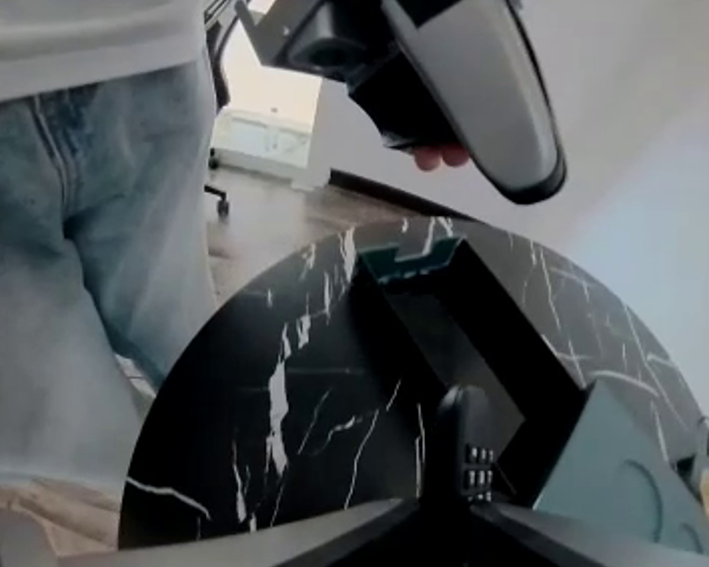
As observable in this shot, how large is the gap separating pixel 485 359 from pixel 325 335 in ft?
0.550

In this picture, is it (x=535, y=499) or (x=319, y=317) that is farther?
(x=319, y=317)

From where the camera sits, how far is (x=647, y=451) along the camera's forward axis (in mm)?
154

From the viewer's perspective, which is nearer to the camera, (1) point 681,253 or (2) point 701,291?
(2) point 701,291

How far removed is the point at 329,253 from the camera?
13.02 inches

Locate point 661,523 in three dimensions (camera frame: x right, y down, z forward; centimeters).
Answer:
(24.2, 19.2, 11.0)

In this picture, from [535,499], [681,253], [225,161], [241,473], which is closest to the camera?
[535,499]

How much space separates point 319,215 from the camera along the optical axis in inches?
56.87

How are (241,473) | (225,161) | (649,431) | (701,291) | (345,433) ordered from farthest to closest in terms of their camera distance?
(225,161), (701,291), (649,431), (345,433), (241,473)

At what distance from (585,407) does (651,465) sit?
0.097 meters

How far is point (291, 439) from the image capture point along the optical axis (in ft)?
0.672

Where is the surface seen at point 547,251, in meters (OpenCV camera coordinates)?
(0.313, -0.067, 0.441)

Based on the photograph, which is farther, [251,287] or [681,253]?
[681,253]

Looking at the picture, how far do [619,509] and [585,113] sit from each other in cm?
147.8

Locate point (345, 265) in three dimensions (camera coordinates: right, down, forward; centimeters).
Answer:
(-0.9, -1.9, 32.3)

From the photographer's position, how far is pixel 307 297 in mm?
289

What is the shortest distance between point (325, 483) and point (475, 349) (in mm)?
203

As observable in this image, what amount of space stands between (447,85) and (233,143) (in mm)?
1816

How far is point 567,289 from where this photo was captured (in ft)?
1.269

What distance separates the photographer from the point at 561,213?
1.011m

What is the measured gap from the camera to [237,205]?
140.4cm

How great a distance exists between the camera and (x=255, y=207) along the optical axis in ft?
4.633

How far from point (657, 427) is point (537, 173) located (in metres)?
0.453
